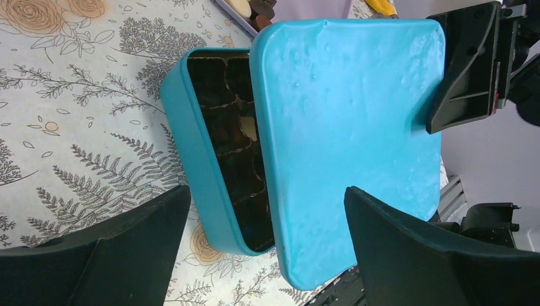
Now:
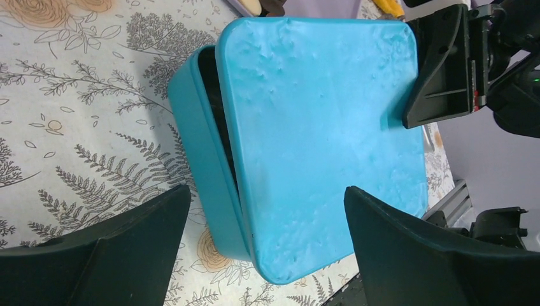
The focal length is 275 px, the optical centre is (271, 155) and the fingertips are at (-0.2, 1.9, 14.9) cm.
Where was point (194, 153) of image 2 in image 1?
[187, 151]
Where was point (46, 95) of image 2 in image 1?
[43, 98]
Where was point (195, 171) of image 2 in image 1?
[187, 168]
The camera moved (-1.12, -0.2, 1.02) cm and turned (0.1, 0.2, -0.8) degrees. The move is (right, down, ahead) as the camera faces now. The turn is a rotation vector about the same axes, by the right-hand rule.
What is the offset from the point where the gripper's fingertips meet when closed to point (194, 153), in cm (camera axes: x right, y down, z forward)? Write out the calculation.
Match in image 1: (187, 151)
Lens distortion: small
With the camera's turn undone = (187, 151) rotated by (-0.1, -0.2, 0.8) degrees = (186, 150)
Parallax in x = 186 - 194 = -8 px, too small to triangulate
Depth by eye: about 23.2 cm
Right of the camera = (x - centre x) * depth / focal length = (194 - 271) * 23.2 / 275 = -6.5 cm
Down from the camera = (y - centre y) * depth / focal length = (153 - 155) * 23.2 / 275 = -0.2 cm
From the fingertips = (right, down, depth) - fingertips = (-6.5, -0.2, 23.2) - (-0.2, 1.9, 14.9) = (-6.3, -2.1, 8.3) cm
Would the fingertips close on that exact spot? no
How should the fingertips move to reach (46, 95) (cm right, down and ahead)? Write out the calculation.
Match in image 1: (43, 98)
Lens distortion: small
With the camera's turn undone = (43, 98) rotated by (-0.1, -0.2, 0.8) degrees = (42, 95)
Parallax in x = 42 - 46 = -4 px, too small to triangulate
Depth by eye: about 19.1 cm
Right of the camera: about -15.8 cm
Down from the camera: about -4.2 cm
From the fingertips = (right, down, depth) - fingertips = (-15.8, -4.2, 19.1) - (-0.2, 1.9, 14.9) = (-15.6, -6.1, 4.2) cm
Would the fingertips close on that exact spot? no
